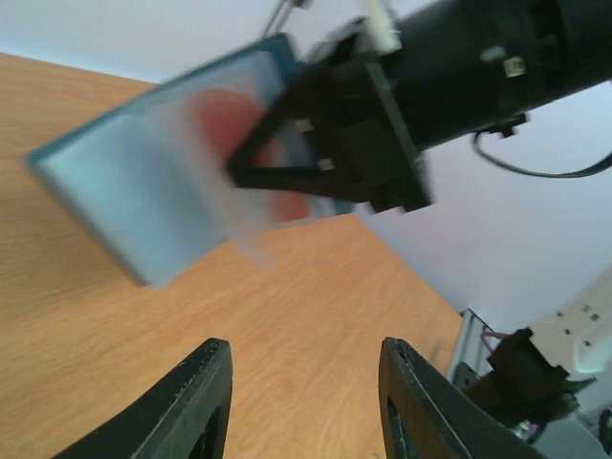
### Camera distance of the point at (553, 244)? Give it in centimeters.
approx. 66.4 centimeters

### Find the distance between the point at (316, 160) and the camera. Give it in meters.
approx. 0.185 meters

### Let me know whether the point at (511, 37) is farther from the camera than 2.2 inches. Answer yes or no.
yes

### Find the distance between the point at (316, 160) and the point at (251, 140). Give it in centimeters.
approx. 3.3 centimeters

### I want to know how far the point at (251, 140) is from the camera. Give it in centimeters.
approx. 18.4 centimeters

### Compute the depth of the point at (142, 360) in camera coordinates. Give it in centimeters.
approx. 29.1 centimeters

